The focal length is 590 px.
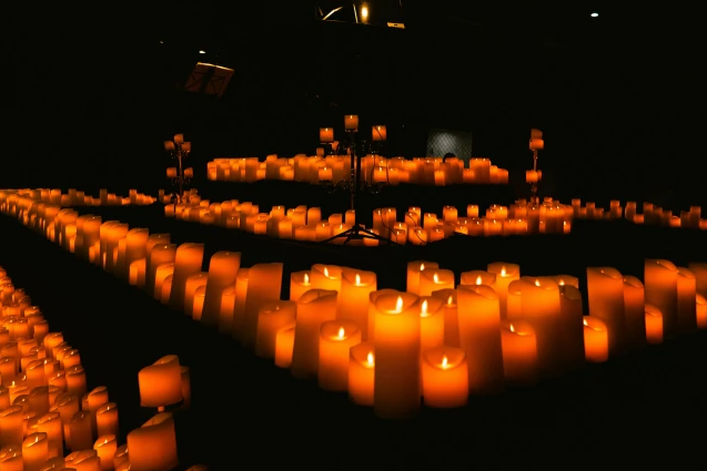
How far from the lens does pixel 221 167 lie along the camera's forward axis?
5373 millimetres

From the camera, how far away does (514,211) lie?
3.80 m

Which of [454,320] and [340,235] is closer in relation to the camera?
[454,320]

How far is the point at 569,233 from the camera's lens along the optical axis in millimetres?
3668

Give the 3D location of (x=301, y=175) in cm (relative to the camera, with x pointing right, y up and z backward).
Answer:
(-39, 44, -438)

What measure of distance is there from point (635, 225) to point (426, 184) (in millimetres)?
1402

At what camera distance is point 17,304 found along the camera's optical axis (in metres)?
3.57

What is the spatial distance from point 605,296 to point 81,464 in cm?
142

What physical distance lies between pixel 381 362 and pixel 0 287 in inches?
153

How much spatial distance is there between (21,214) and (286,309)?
4320 mm

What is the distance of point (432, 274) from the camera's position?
4.11 feet

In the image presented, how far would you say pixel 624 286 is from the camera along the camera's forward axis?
1.24 meters

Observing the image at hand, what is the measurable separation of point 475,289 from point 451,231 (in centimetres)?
251

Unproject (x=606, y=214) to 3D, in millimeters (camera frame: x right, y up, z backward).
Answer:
(2023, 169, -4599)

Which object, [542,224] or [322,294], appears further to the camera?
[542,224]

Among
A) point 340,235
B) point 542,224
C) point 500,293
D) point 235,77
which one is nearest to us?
point 500,293

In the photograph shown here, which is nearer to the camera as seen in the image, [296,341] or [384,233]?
[296,341]

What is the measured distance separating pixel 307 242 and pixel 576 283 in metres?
1.80

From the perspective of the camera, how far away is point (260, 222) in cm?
354

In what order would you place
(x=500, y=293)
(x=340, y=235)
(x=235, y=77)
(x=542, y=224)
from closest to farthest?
1. (x=500, y=293)
2. (x=340, y=235)
3. (x=542, y=224)
4. (x=235, y=77)

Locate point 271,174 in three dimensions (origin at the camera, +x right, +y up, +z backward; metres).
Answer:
(-0.66, 0.49, -4.74)

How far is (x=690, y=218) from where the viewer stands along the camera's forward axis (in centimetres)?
389

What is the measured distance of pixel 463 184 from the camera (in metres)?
4.28
